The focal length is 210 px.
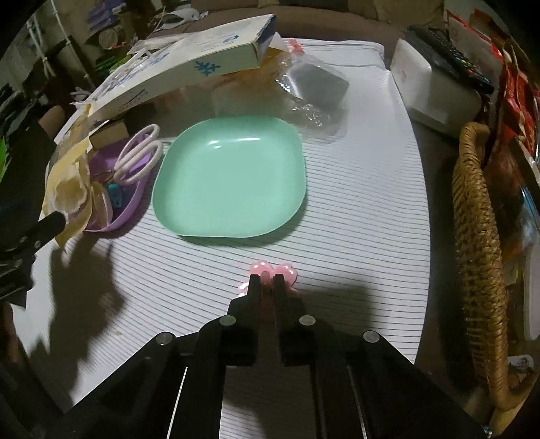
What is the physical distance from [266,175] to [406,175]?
147 millimetres

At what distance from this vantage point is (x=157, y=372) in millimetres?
48

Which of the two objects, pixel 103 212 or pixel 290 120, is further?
pixel 290 120

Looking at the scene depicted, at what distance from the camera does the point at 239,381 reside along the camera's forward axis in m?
0.120

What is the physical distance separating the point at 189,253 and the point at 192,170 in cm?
8.7

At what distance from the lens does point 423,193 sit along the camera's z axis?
0.546 feet

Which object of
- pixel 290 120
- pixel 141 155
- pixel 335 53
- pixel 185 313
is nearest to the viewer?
pixel 185 313

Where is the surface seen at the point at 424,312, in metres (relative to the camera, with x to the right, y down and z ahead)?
(0.133, 0.073, 0.124)

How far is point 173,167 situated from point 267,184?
9.7cm

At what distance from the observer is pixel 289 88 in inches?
7.14

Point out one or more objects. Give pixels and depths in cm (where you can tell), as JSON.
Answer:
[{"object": "wicker basket", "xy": [479, 236]}, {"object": "white appliance", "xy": [435, 84]}, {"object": "purple bowl", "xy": [127, 209], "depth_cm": 16.7}, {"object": "empty mint-green plate", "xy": [230, 176], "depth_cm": 19.2}, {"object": "long white box", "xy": [189, 64], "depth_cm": 13.6}]

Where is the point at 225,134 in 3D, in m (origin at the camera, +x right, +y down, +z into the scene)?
(-0.043, -0.098, 0.210)

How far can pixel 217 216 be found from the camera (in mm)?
175

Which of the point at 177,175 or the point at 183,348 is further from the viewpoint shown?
the point at 177,175

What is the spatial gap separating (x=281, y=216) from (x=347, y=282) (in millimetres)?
72

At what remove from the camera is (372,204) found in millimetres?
167

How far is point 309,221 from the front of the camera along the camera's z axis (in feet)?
0.547

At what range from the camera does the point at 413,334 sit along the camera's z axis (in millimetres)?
118
